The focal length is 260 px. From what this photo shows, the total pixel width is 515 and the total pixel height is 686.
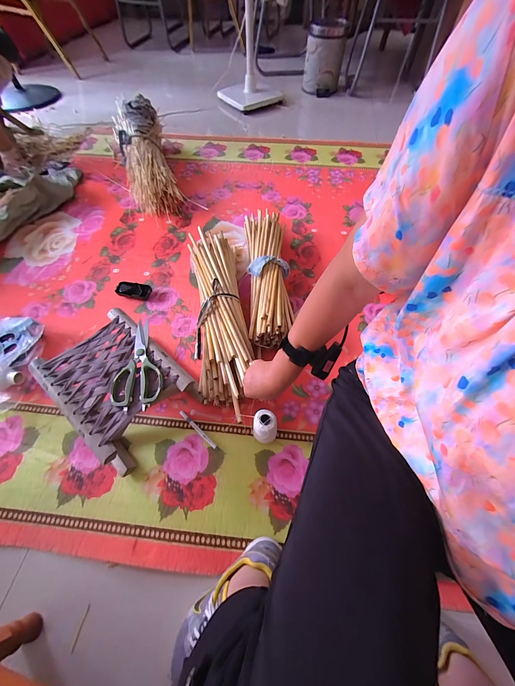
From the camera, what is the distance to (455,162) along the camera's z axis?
0.490ft

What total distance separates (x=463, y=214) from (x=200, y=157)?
58.46 inches

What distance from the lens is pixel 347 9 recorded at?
1.81 m

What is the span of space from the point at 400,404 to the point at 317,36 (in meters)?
2.22

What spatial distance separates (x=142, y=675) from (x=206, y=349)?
603 millimetres

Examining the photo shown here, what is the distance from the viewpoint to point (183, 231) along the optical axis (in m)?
1.04

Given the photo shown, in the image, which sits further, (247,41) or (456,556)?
(247,41)

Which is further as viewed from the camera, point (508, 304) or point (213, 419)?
point (213, 419)

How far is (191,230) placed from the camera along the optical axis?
1.02m

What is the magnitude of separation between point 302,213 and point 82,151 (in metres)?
1.18

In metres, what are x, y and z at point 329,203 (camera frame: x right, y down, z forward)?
(0.316, -0.610, 1.148)

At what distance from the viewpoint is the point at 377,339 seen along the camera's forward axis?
1.170ft

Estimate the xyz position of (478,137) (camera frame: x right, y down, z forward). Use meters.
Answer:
(0.117, -0.109, 0.139)

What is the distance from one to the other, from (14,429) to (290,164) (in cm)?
146.8

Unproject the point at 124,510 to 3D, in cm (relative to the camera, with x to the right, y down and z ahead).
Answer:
(-28.7, 36.1, 56.8)

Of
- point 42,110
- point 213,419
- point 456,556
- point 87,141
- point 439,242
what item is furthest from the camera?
point 42,110

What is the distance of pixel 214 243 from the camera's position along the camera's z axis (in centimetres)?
82.9

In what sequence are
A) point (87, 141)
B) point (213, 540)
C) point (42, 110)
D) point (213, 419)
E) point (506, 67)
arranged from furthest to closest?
point (42, 110), point (87, 141), point (213, 419), point (213, 540), point (506, 67)

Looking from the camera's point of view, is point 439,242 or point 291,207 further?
point 291,207

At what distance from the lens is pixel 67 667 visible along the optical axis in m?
0.46

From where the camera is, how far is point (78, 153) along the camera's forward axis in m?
1.33

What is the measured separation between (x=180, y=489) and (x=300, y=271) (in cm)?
74.4

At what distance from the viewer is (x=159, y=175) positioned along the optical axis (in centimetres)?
103.3
